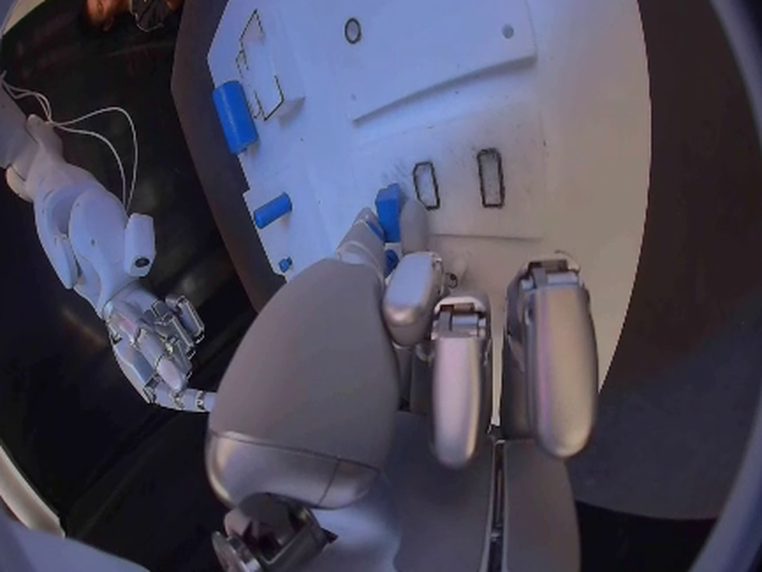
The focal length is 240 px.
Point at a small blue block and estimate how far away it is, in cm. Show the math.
Pixel: (231, 102)
Edges: (223, 83), (245, 148)
Apparent size = √((245 - 223)² + (148 - 83)²) = 69 px
Real size ≈ 6.3 cm
Depth = focal length × real size / apparent size = 240 × 6.3 / 69 = 21.9 cm
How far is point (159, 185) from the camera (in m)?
0.770
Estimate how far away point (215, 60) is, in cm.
21.9
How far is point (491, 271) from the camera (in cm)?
13.6
